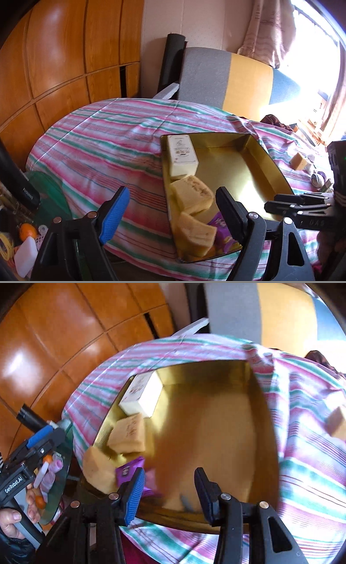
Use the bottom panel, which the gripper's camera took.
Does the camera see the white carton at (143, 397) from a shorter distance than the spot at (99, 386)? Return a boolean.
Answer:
true
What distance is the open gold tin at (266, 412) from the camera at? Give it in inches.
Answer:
The camera is 5.9 in from the open gold tin at (266, 412).
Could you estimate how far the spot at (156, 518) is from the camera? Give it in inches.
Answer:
About 5.3 in from the camera.
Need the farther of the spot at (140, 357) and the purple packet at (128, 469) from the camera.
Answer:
The spot at (140, 357) lies farther out.
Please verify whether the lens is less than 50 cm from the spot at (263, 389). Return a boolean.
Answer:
true
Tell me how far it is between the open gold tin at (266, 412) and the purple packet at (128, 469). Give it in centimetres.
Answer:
20.7 cm
